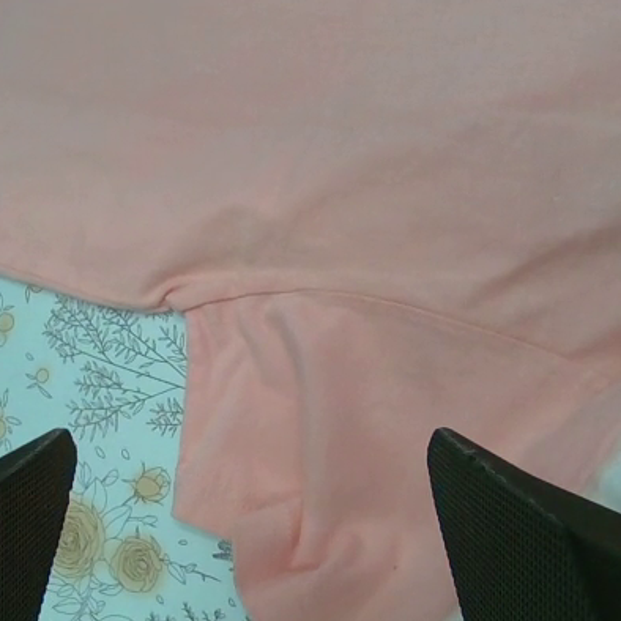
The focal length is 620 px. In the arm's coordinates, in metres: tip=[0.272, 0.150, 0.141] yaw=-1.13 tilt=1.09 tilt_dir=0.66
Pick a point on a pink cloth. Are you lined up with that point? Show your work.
Pink cloth: pixel (421, 202)
Where the gripper would land if lowered straight down: (367, 455)
Gap right in the image ≈ 0.028 m
Gap up in the image ≈ 0.108 m
Image right, in the arm's axes = (cos(yaw), sin(yaw)) = (cos(-1.13), sin(-1.13)) = (0.427, -0.904)
Image up, in the arm's axes = (-sin(yaw), cos(yaw)) = (0.904, 0.427)
Move = gap right * image right + gap up * image up = 0.028 * (0.427, -0.904) + 0.108 * (0.904, 0.427) = (0.110, 0.021) m
Goal = tip + move = (0.272, 0.150) + (0.110, 0.021) = (0.382, 0.171) m
Distance to move = sqrt(0.110^2 + 0.021^2) = 0.112 m
Lined up (within 0.02 m)? 0.112 >= 0.02, so no
